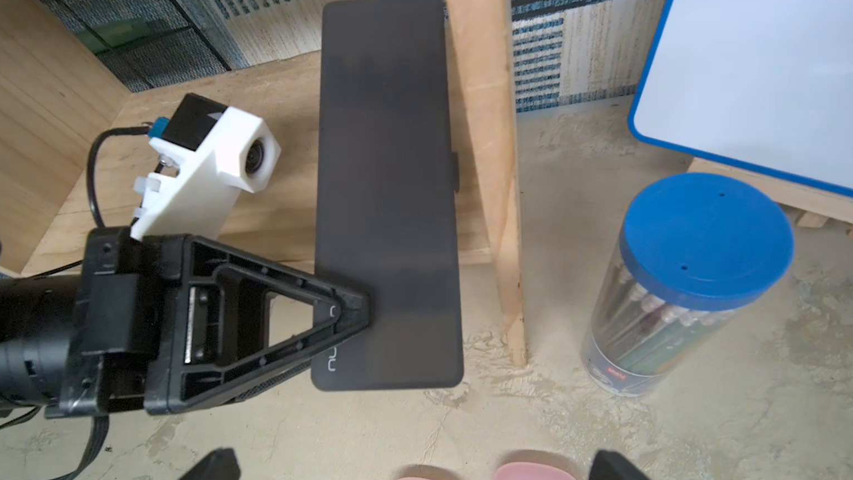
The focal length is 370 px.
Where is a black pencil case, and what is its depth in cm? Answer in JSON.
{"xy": [387, 192], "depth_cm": 19.2}
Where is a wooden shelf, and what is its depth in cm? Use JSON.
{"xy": [485, 105], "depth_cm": 12.0}
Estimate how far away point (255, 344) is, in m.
0.18
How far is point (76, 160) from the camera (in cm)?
34.2
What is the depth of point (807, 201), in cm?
29.4
